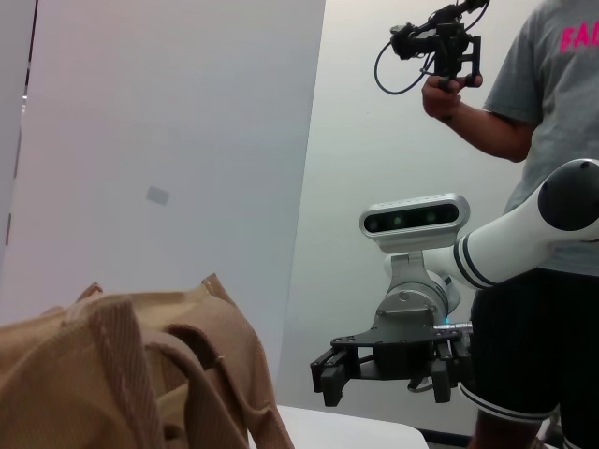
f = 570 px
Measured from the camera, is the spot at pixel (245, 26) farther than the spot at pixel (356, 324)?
nope
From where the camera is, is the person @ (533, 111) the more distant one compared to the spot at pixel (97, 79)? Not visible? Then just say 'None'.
yep
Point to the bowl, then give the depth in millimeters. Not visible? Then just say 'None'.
None
